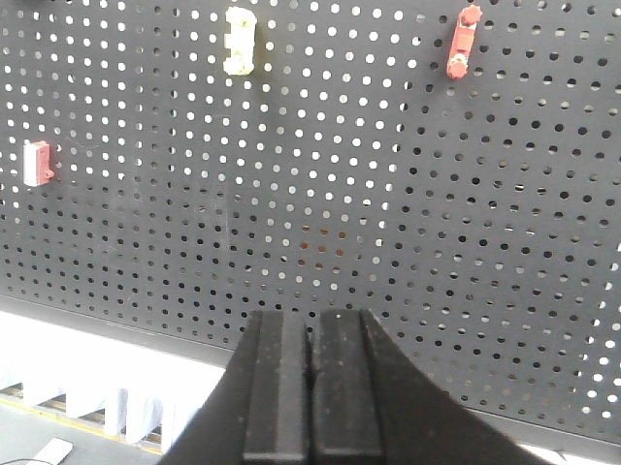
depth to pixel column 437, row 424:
2.7 inches
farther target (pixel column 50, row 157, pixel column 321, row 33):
pixel column 50, row 157
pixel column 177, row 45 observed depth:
15.2 inches
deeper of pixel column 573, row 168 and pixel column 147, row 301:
pixel column 147, row 301
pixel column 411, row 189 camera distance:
15.2 inches
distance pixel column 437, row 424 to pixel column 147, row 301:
17.1 inches
